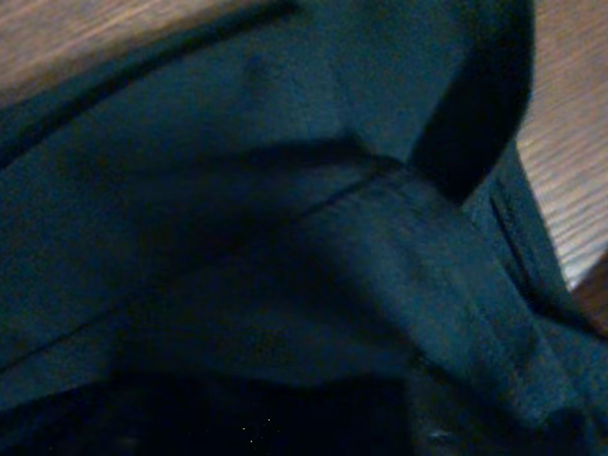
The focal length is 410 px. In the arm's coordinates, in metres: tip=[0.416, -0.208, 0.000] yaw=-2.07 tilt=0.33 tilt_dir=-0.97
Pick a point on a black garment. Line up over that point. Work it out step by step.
Black garment: at (221, 245)
Where the gripper would land: (284, 373)
Gap right in the picture ≈ -0.015 m
Gap up in the picture ≈ 0.031 m
Picture right, in the arm's axes = (cos(yaw), sin(yaw)) = (cos(-2.07), sin(-2.07)) = (-0.479, -0.878)
Picture up, in the arm's axes = (-sin(yaw), cos(yaw)) = (0.878, -0.479)
Move = gap right × picture right + gap up × picture up = -0.015 × (-0.479, -0.878) + 0.031 × (0.878, -0.479) = (0.034, -0.002) m
Target = tip + move = (0.416, -0.208) + (0.034, -0.002) = (0.450, -0.210) m
Length of the move = √(0.034² + (-0.002)²) = 0.034 m
Already lined up (within 0.02 m)? 0.034 ≥ 0.02, so no
